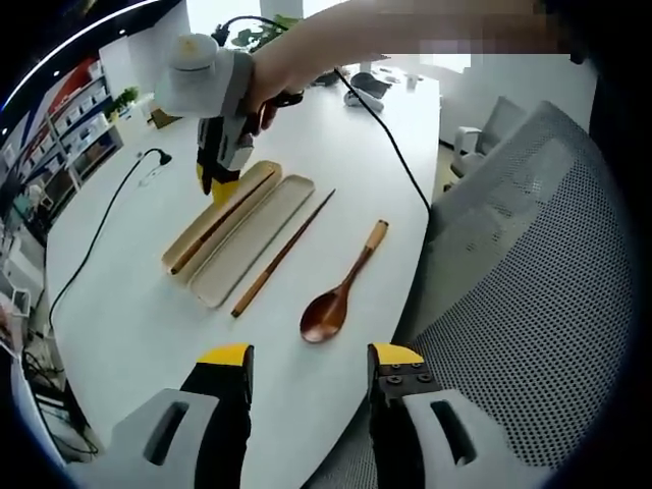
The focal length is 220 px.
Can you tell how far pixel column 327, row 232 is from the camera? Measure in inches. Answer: 11.2 inches
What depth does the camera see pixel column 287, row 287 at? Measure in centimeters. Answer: 24.2 centimeters
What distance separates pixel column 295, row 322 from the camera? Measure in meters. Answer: 0.219 meters
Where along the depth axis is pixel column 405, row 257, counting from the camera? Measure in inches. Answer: 10.3 inches
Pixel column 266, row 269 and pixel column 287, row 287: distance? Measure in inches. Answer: 1.4 inches
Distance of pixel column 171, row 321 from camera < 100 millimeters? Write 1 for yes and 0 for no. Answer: 0
